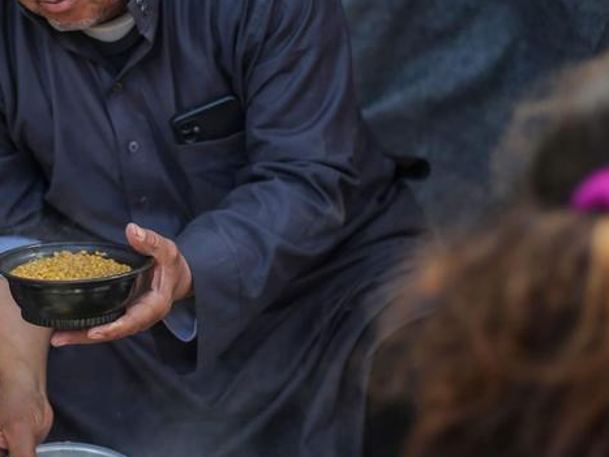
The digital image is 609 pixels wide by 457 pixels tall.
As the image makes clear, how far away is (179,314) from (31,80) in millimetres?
563

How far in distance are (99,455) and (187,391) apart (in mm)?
332

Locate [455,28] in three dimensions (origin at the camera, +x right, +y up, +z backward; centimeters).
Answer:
(40, 53, -384)

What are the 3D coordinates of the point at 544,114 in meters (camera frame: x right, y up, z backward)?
(0.23, 0.11, -1.38)

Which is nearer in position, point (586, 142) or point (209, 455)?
point (586, 142)

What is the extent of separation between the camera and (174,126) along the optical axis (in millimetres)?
2848

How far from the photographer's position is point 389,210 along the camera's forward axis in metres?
3.09

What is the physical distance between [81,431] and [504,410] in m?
1.77

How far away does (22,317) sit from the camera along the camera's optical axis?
265 cm

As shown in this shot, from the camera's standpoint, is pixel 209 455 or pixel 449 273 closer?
pixel 449 273

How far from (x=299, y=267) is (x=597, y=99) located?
1.57 m

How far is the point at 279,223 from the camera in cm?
274

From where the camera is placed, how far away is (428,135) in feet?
12.7

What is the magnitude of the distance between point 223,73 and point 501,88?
1169 millimetres

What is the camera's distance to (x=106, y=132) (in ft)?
9.33

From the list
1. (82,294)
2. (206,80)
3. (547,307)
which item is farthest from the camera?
(206,80)

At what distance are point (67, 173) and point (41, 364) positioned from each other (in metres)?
0.40

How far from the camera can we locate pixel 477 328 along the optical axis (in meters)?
1.21

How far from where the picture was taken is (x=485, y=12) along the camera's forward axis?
12.5 feet

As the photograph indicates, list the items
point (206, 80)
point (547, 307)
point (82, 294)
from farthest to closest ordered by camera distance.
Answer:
point (206, 80), point (82, 294), point (547, 307)

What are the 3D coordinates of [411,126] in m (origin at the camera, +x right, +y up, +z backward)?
(0.28, 0.27, -3.85)

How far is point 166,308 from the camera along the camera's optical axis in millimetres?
2574
